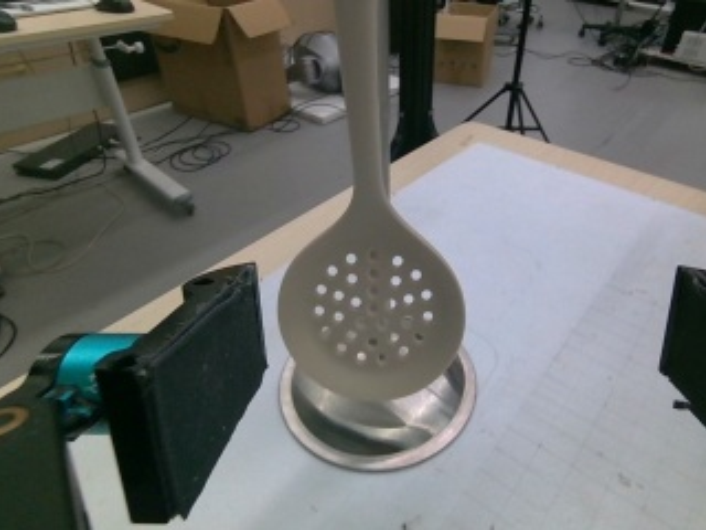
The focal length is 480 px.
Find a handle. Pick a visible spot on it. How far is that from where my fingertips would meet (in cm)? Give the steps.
Where the fingertips would meet: at (455, 296), depth ≈ 11.4 cm
Handle: at (371, 171), depth ≈ 24.0 cm
Forward = object depth - fingertip depth = 24.0 - 11.4 = 12.6 cm
Right of the fingertips ≈ -3.1 cm
Down from the fingertips ≈ -5.4 cm
Straight-line distance = √(forward² + right² + down²) = √(12.6² + (-3.1)² + (-5.4)²) = 14.1 cm
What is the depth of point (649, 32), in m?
3.234
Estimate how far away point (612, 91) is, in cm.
272.8
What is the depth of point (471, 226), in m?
0.534
